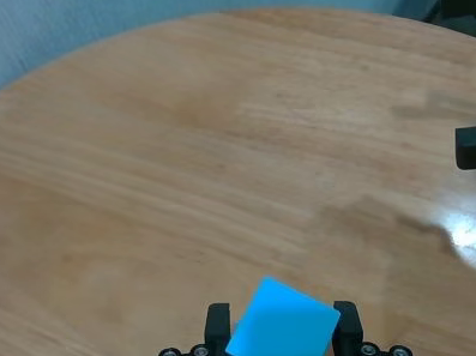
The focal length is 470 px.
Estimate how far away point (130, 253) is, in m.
0.279
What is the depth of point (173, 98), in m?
0.340
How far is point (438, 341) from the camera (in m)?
0.243
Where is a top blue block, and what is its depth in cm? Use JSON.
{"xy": [283, 335], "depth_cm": 14.7}
